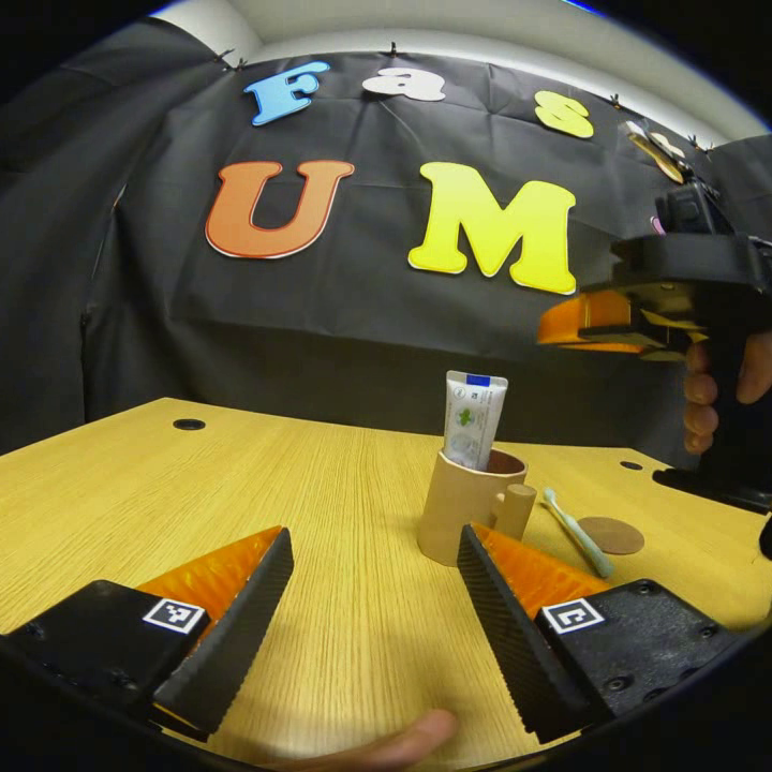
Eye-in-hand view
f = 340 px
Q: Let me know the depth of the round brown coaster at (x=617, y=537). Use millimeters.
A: 280
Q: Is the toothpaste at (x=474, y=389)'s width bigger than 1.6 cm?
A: yes
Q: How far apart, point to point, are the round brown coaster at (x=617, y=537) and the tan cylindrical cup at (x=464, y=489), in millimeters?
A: 227
